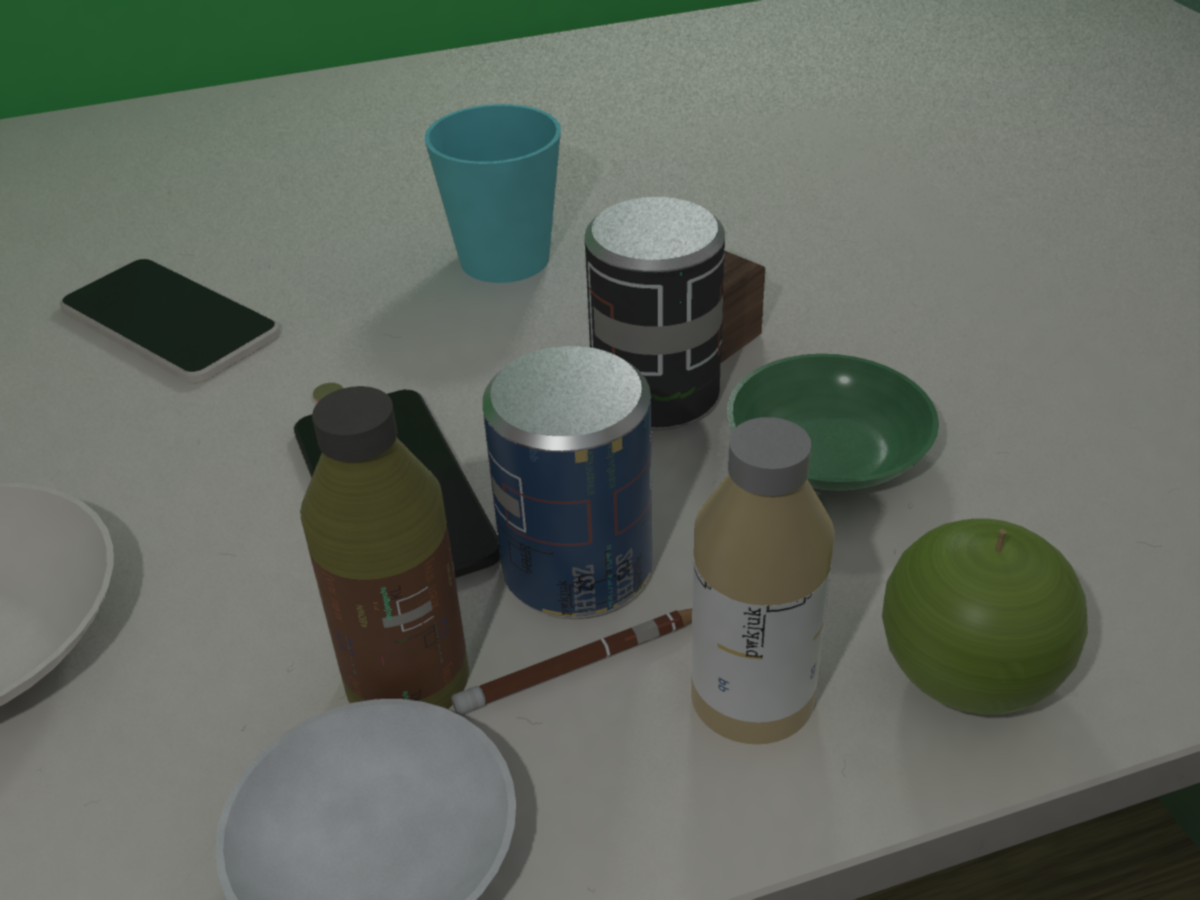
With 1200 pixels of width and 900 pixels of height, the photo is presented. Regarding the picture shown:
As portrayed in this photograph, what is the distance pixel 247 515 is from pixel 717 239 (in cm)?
28.5

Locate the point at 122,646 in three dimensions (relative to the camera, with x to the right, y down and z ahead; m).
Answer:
(-0.224, 0.092, 0.577)

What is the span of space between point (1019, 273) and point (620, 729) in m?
0.447

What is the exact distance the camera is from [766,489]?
1.465 feet

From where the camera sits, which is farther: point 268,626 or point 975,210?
point 975,210

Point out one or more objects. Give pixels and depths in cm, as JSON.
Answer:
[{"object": "bowl", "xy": [843, 415], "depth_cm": 68.6}, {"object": "bottle", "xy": [760, 588], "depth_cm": 46.2}]

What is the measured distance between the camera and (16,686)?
51.7 cm

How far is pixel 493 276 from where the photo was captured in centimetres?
81.1

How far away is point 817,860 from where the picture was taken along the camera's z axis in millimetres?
479

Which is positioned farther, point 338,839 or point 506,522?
point 506,522

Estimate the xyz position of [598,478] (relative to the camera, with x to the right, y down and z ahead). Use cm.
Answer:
(-0.1, 1.2, 52.4)

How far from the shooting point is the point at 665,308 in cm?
63.3

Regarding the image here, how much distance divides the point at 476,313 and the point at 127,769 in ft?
1.204

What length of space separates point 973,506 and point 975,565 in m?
0.145

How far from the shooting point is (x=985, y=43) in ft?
3.607

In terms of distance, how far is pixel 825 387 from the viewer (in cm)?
69.3

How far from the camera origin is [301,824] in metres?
0.492

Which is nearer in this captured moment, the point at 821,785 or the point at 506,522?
the point at 821,785
